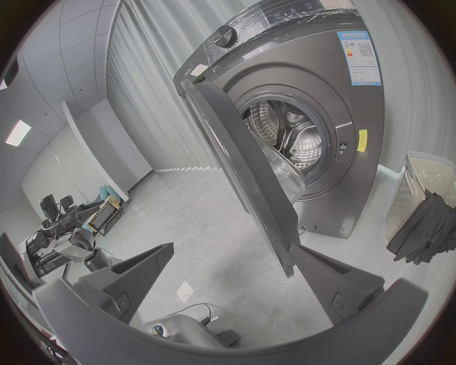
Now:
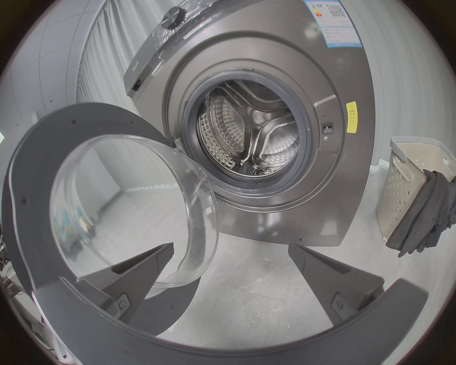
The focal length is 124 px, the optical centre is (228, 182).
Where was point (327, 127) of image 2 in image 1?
[343, 145]
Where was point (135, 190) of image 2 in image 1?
[166, 171]
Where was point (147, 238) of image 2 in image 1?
[181, 214]
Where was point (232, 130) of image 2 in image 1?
[268, 127]
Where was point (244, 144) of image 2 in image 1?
[277, 138]
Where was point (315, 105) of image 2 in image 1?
[336, 127]
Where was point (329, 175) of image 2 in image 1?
[341, 179]
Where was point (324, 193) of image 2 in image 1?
[337, 192]
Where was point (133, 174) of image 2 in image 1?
[167, 156]
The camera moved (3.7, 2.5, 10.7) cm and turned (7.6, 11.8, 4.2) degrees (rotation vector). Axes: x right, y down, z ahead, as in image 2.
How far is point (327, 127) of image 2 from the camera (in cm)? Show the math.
Match in image 1: (343, 145)
Lens distortion: too large to triangulate
Depth ≈ 17.5 cm
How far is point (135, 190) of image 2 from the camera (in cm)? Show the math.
Match in image 1: (166, 171)
Lens distortion: too large to triangulate
Depth ≈ 227.1 cm
